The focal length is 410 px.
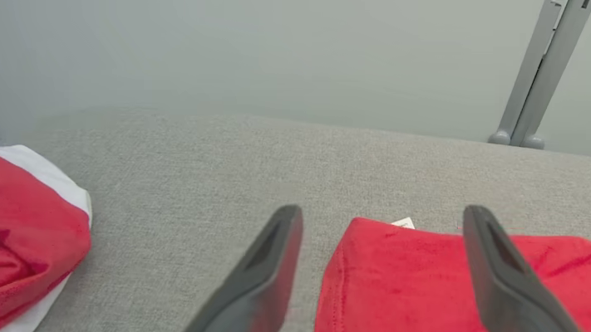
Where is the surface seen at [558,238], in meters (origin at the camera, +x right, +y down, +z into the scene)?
(0.197, 0.054, 0.273)

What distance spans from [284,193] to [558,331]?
10.57 inches

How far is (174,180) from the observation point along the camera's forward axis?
1.120ft

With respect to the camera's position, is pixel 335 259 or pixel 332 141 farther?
pixel 332 141

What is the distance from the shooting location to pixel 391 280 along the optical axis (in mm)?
240

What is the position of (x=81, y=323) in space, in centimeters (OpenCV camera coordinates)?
(-11.7, 8.7, 23.6)

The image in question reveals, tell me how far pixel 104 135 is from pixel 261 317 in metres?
0.373

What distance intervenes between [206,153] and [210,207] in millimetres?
77

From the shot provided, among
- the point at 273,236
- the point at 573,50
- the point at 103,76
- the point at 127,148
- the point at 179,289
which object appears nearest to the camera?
the point at 273,236

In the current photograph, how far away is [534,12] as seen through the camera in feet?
1.914

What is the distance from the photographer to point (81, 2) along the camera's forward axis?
699 millimetres

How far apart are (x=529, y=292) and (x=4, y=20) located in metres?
0.876

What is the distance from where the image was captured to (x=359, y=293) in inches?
9.24

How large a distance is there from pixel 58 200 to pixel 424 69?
0.563 meters

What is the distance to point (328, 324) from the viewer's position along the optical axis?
0.226m

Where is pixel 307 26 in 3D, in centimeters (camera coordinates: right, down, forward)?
(2.1, -21.9, 66.1)

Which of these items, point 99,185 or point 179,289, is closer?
point 179,289

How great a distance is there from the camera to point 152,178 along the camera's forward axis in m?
0.344

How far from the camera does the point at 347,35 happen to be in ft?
2.154

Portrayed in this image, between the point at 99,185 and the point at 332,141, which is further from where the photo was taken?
the point at 332,141

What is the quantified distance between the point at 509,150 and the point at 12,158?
42.9 centimetres

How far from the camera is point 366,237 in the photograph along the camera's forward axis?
260 millimetres

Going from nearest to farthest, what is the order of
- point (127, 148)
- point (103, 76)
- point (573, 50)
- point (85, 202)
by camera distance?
point (85, 202) < point (127, 148) < point (573, 50) < point (103, 76)
